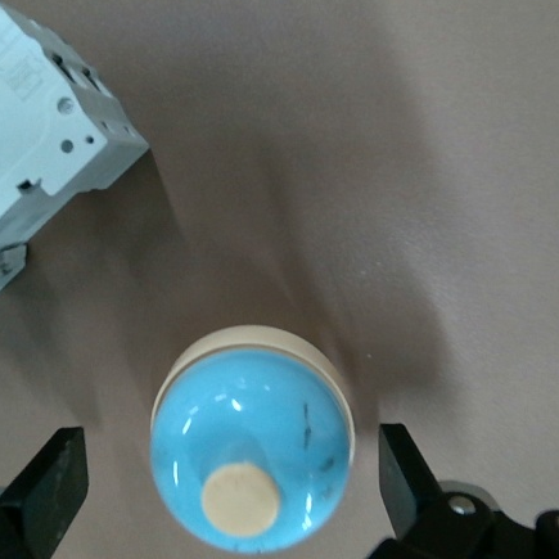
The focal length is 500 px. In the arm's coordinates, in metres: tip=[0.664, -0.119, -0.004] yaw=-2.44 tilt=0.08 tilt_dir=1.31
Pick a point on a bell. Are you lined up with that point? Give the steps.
Bell: pixel (252, 449)
Going straight down, the gripper lands at: (232, 433)
Offset right in the picture ≈ 0.009 m
Offset up in the picture ≈ 0.016 m, ignoring height (the point only appears below the landing spot because of the viewpoint)
Picture right, in the arm's axes = (cos(yaw), sin(yaw)) = (cos(-2.44), sin(-2.44)) = (-0.764, -0.645)
Picture up, in the arm's axes = (-sin(yaw), cos(yaw)) = (0.645, -0.764)
Move = offset right * picture right + offset up * picture up = 0.009 * (-0.764, -0.645) + 0.016 * (0.645, -0.764) = (0.003, -0.018) m
New position = tip + move = (0.664, -0.119) + (0.003, -0.018) = (0.667, -0.137) m
Distance to move = sqrt(0.003^2 + (-0.018)^2) = 0.018 m
Lined up (within 0.02 m)? 0.018 < 0.02, so yes
